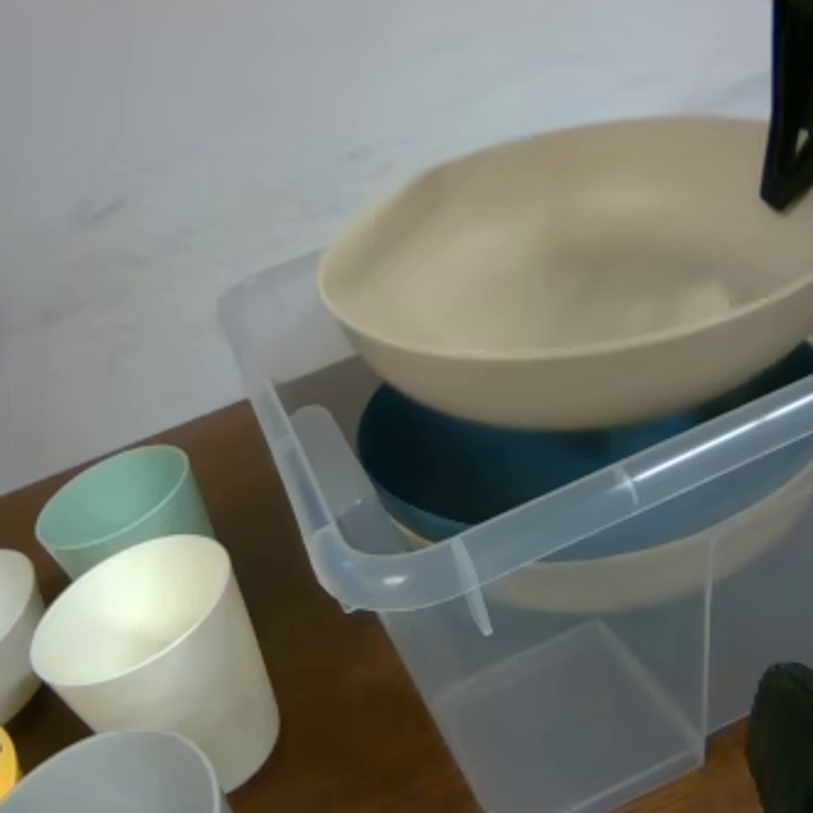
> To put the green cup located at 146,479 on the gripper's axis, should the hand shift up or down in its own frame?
down
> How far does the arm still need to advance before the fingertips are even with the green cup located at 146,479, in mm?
277 millimetres
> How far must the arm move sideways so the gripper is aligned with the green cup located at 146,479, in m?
0.115 metres left
